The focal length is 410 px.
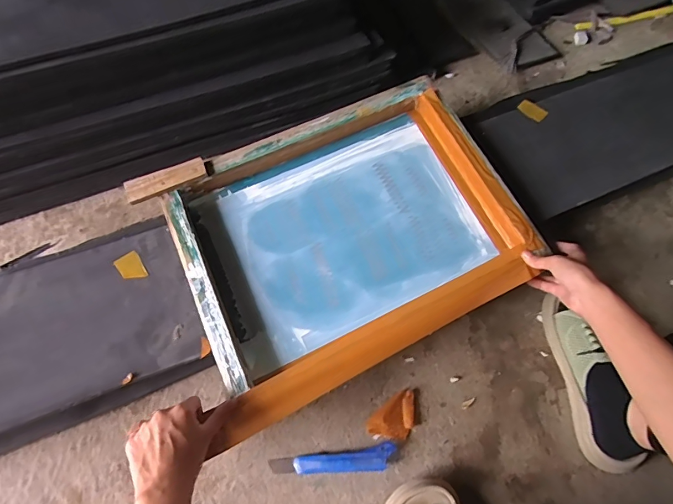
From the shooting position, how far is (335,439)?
55.5 centimetres

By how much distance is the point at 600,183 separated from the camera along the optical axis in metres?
0.632

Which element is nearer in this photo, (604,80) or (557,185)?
(557,185)

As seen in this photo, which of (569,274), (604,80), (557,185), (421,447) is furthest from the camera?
(604,80)

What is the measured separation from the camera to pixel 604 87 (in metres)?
0.699

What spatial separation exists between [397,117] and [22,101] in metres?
0.518

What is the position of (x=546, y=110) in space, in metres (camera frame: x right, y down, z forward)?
(0.337, -0.227, 0.655)

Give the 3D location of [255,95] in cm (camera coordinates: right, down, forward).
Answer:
(-12.5, -24.3, 64.6)

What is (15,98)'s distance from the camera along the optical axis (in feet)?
1.749

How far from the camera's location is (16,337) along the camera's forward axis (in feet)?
1.788

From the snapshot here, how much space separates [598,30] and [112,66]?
0.882 m

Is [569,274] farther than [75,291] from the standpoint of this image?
No

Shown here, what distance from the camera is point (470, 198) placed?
61.0cm

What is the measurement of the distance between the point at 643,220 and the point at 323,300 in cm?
54.4

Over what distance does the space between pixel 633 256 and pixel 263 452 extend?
25.07 inches

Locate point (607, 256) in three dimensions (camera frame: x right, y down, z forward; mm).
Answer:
(434, 7, 652)

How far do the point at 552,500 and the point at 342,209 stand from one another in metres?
0.475

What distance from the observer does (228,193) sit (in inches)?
24.45

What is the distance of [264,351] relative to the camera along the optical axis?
542 millimetres

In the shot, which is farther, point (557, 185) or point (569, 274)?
point (557, 185)

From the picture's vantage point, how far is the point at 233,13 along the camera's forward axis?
56.1 centimetres

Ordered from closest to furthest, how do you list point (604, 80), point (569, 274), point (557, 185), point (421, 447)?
point (569, 274), point (421, 447), point (557, 185), point (604, 80)

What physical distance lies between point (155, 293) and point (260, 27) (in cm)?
39.7
